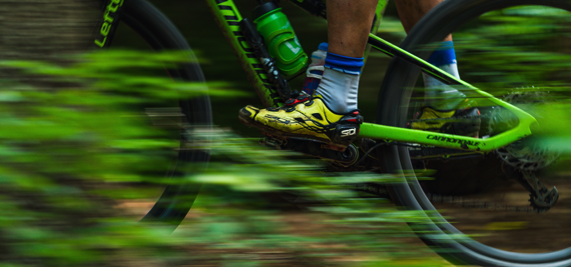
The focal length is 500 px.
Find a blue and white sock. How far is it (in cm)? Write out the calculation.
Position in the image: (437, 87)
Opposite edges: (441, 109), (444, 42)
Apparent span = √((444 − 441)² + (109 − 42)²) = 67 px
Real span ≈ 16.4 cm
Distance = focal length × real span / apparent span = 500 × 16.4 / 67 = 122.4 cm
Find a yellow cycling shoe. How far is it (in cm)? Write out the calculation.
Position in the image: (305, 121)
Opposite edges: (239, 114), (358, 128)
Apparent span = √((358 − 239)² + (128 − 114)²) = 120 px
Real span ≈ 27.6 cm
Distance = focal length × real span / apparent span = 500 × 27.6 / 120 = 115.0 cm
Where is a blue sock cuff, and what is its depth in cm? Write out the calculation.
Position in the image: (343, 63)
Opposite edges: (325, 60), (362, 66)
Apparent span = √((362 − 325)² + (66 − 60)²) = 37 px
Real span ≈ 8.7 cm
Distance = focal length × real span / apparent span = 500 × 8.7 / 37 = 117.6 cm
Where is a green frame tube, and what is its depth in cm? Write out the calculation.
Position in the image: (445, 137)
Opposite edges: (364, 123), (530, 134)
Apparent span = √((530 − 364)² + (134 − 123)²) = 166 px
Real span ≈ 39.5 cm
Distance = focal length × real span / apparent span = 500 × 39.5 / 166 = 119.0 cm
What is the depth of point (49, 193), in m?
0.682
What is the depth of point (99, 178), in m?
0.698
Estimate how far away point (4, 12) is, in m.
0.747
